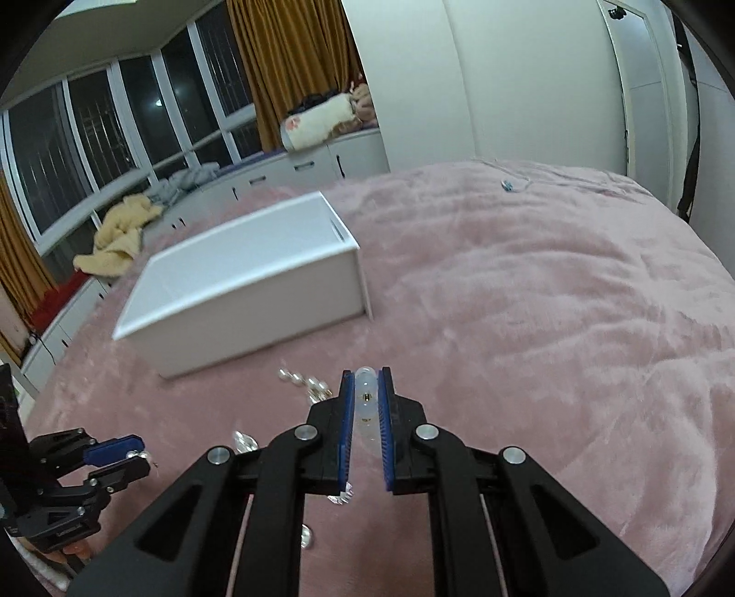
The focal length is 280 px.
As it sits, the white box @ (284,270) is 11.9 cm tall.
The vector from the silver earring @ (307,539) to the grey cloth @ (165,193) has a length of 229.4 cm.
